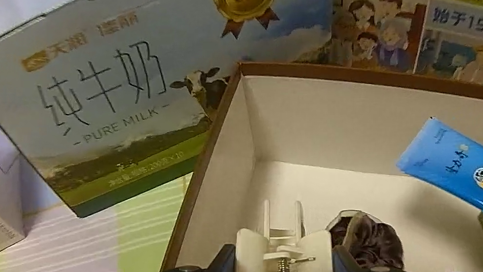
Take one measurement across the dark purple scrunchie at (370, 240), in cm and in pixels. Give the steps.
Actual span ~ 6.2 cm
Edge pixels: (330, 222), (403, 261)
Span in pixels = sqrt((403 - 330)**2 + (261 - 222)**2) = 83 px
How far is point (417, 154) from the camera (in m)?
0.196
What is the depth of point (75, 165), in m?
0.265
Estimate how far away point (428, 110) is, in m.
0.257
